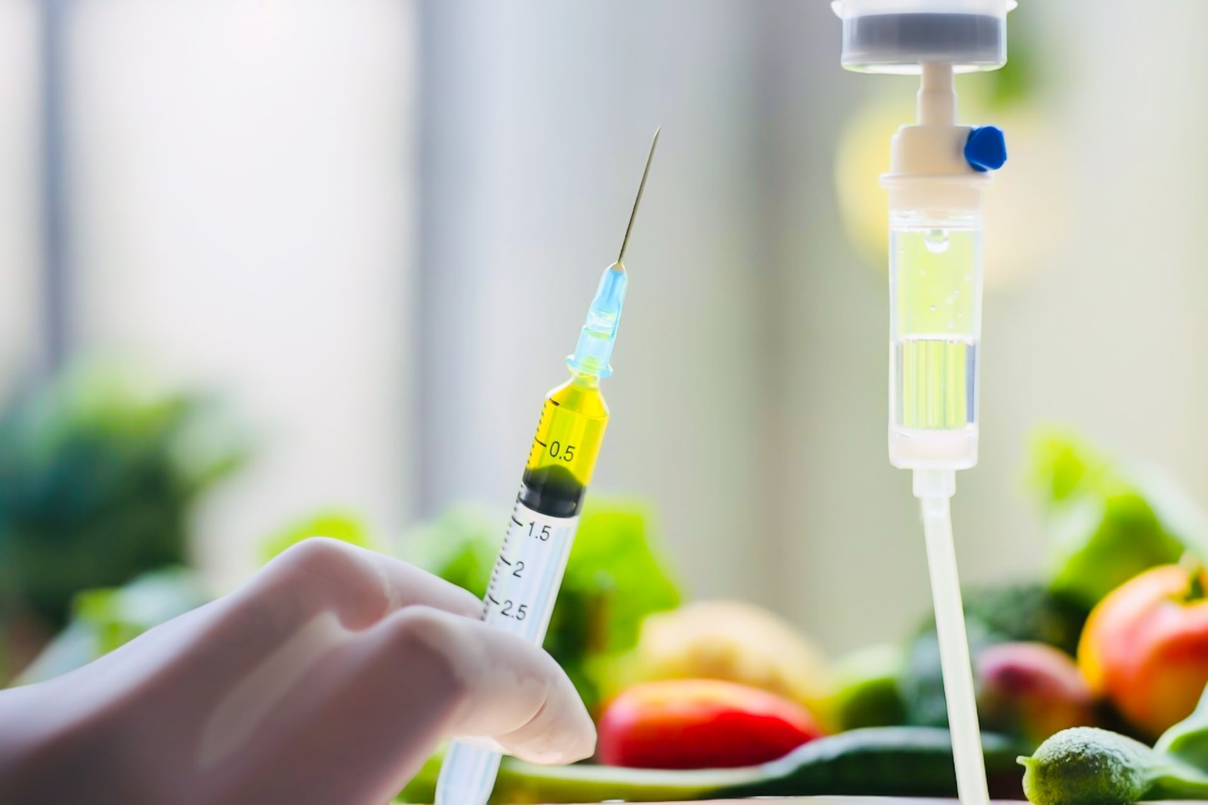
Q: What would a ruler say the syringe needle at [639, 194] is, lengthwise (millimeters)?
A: 28 mm.
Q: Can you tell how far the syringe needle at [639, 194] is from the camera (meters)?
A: 0.359 m.
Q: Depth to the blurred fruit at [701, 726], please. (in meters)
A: 0.475 m.
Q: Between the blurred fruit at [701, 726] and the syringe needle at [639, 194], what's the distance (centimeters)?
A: 17.1 cm.
